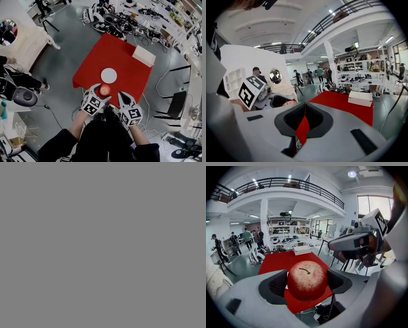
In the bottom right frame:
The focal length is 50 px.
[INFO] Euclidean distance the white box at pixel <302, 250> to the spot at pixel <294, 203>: 3.26 m.
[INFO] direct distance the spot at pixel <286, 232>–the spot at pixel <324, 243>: 5.30 m.
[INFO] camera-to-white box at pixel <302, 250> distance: 0.65 m.
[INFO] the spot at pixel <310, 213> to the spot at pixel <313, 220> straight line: 1.28 m.
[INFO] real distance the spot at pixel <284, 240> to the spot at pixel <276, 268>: 1.95 m.
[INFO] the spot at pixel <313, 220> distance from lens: 5.48 m.
